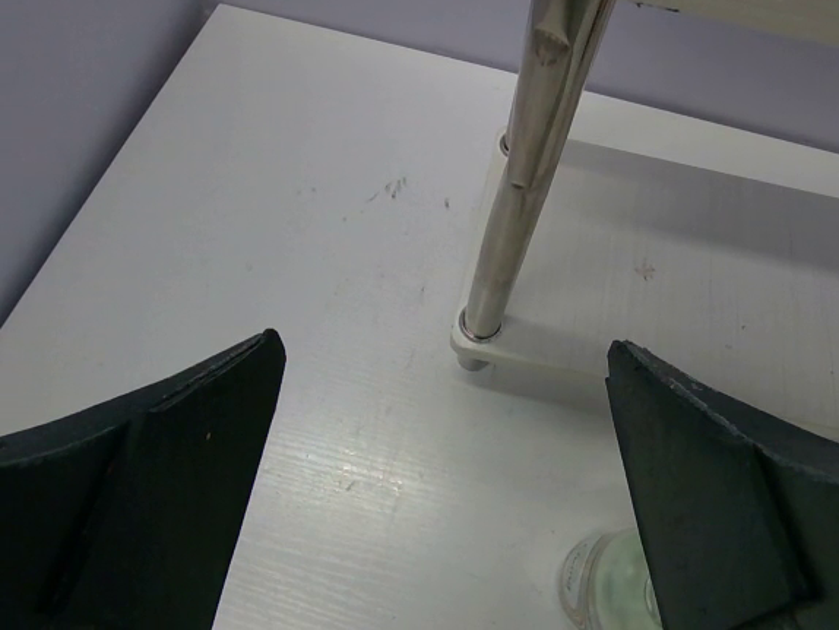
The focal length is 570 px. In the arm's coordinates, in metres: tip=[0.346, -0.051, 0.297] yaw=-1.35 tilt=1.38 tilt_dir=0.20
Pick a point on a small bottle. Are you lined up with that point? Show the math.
Small bottle: at (605, 586)
Spot straight below the gripper: (413, 501)
Gap right in the picture: about 0.096 m
Gap up in the picture: about -0.053 m
Picture right, in the arm's axes = (cos(yaw), sin(yaw)) = (cos(-1.35), sin(-1.35)) = (0.219, -0.976)
Picture up, in the arm's axes = (-sin(yaw), cos(yaw)) = (0.976, 0.219)
Move = gap right * picture right + gap up * picture up = 0.096 * (0.219, -0.976) + (-0.053) * (0.976, 0.219) = (-0.031, -0.105) m
Target = tip + move = (0.346, -0.051) + (-0.031, -0.105) = (0.315, -0.156) m
Distance to move = sqrt((-0.031)^2 + (-0.105)^2) = 0.109 m
Lined up (within 0.02 m)? 0.109 >= 0.02, so no
